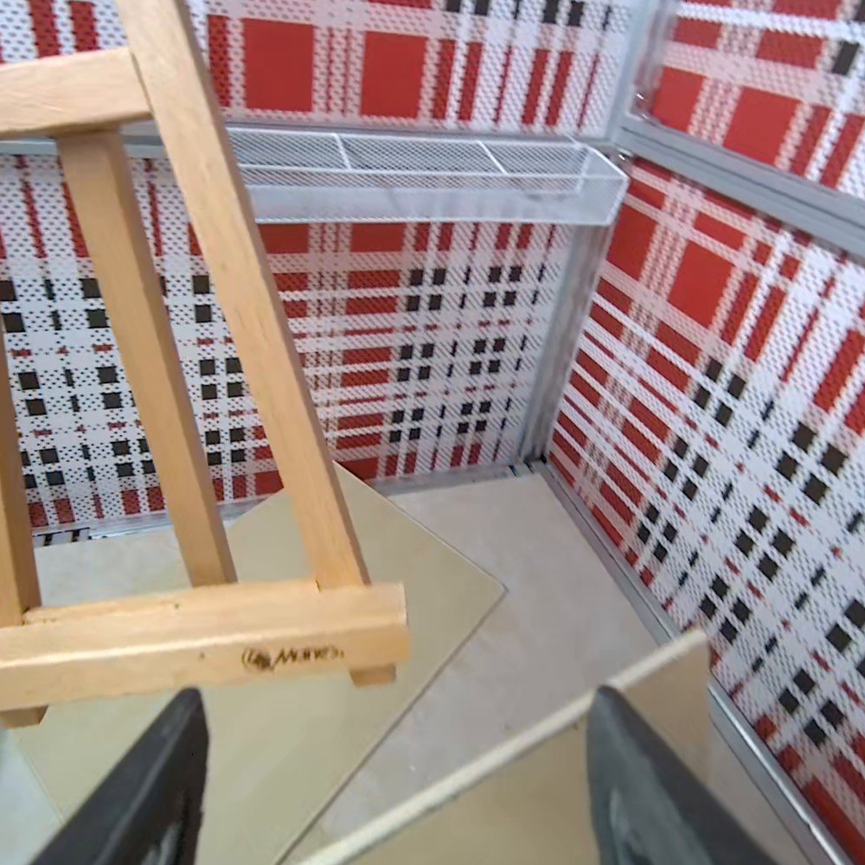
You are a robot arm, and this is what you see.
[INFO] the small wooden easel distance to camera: 179 mm
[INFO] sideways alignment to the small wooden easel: Left by 52 mm
